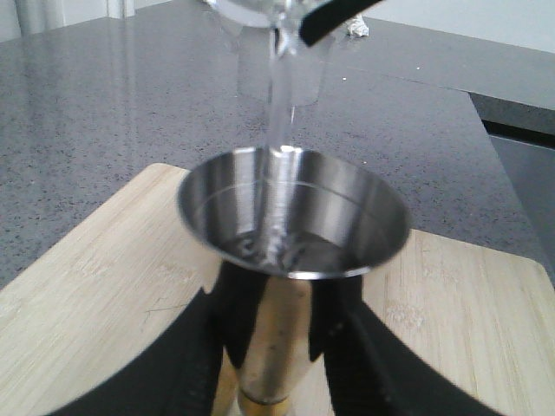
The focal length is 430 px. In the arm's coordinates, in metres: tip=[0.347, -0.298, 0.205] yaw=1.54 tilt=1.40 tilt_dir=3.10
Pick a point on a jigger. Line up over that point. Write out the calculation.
Jigger: at (297, 221)
Going straight down, the gripper lands at: (276, 312)
Offset right in the image ≈ 0.003 m
Offset up in the image ≈ 0.010 m
Image right, in the arm's axes = (cos(yaw), sin(yaw)) = (cos(1.54), sin(1.54)) = (0.031, 1.000)
Image up, in the arm's axes = (-sin(yaw), cos(yaw)) = (-1.000, 0.031)
Move = offset right · image right + offset up · image up = 0.003 · (0.031, 1.000) + 0.010 · (-1.000, 0.031) = (-0.010, 0.003) m
Target = tip + move = (0.347, -0.298) + (-0.010, 0.003) = (0.337, -0.295) m
Length of the move = √((-0.010)² + 0.003²) = 0.010 m
Lined up already (within 0.02 m)? 0.010 < 0.02, so yes
